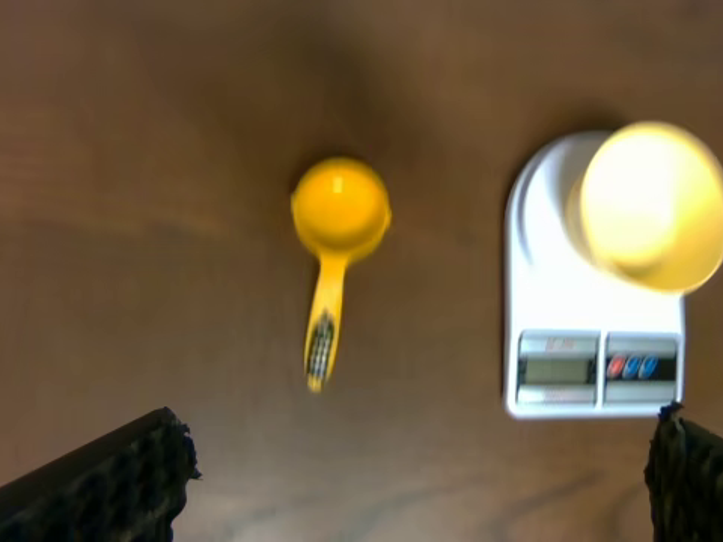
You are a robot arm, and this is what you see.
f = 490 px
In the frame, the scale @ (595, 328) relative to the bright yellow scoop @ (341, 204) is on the right.
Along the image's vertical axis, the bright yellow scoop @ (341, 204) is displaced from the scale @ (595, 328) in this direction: up.
